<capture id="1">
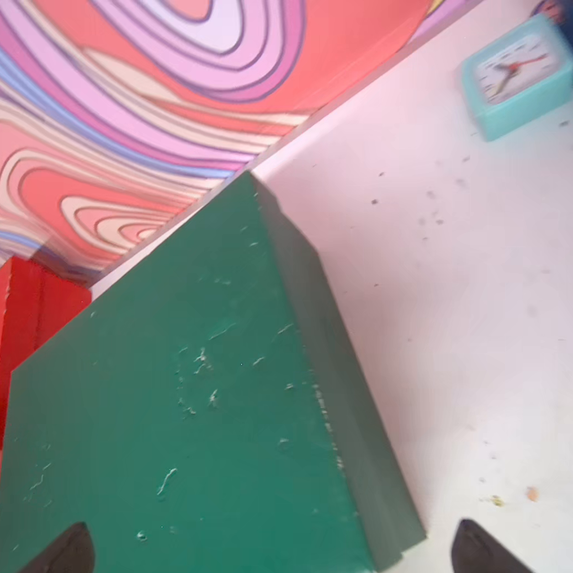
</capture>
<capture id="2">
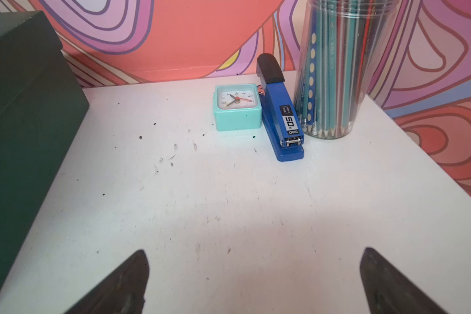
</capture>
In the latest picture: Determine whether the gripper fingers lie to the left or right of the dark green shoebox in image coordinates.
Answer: right
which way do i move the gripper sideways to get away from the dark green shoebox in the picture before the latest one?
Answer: right
